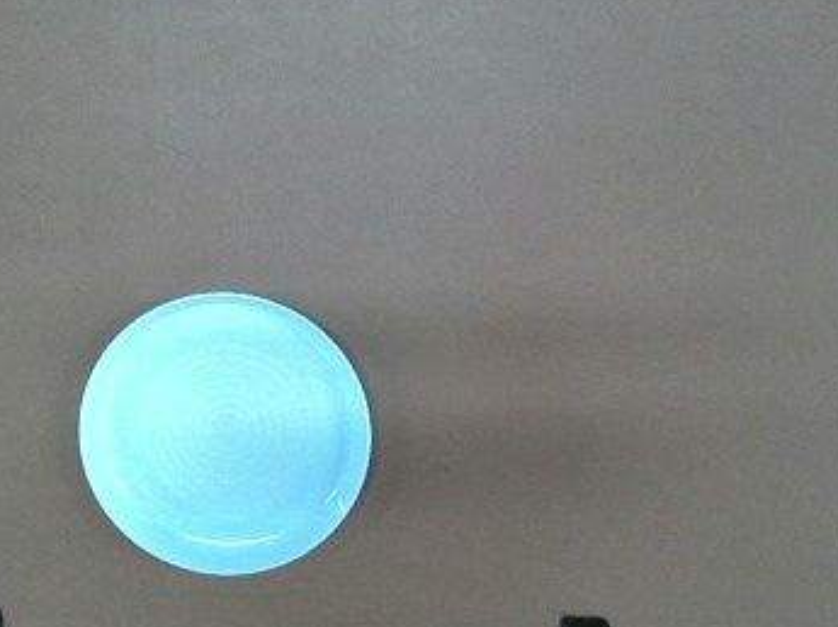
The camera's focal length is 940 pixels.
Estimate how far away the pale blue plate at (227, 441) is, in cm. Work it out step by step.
Real size ~ 18.6 cm
Edges: (81, 433), (370, 433)
Size in pixels = 370 - 81 = 289 px
Distance from the camera = focal length * real size / size in pixels = 940 * 18.6 / 289 = 60.5 cm
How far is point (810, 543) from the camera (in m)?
0.62
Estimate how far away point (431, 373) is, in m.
0.61
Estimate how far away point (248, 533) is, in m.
0.62
